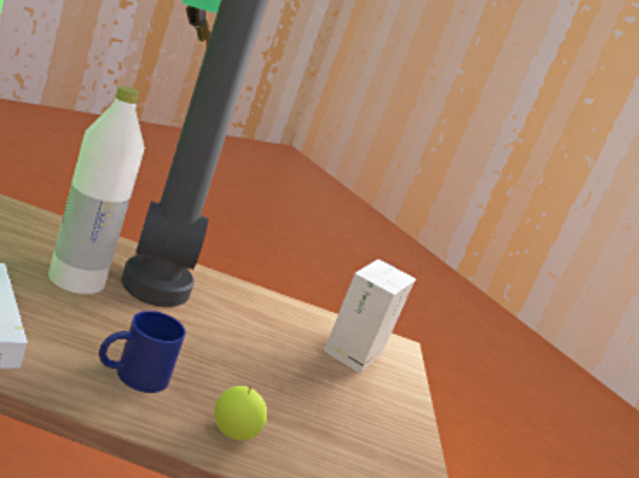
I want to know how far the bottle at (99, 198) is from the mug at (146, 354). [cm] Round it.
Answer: 25
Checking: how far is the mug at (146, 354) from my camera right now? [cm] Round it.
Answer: 89
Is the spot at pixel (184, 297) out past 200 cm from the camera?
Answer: No.
